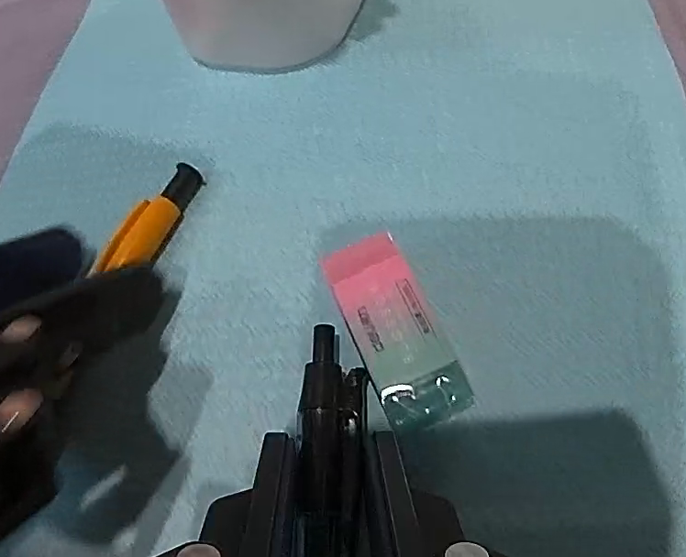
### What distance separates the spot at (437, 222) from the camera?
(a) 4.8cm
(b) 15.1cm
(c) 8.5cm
(b)

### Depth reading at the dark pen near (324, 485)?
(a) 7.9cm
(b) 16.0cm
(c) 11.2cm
(c)

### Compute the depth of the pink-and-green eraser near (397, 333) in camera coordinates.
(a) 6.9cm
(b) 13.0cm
(b)

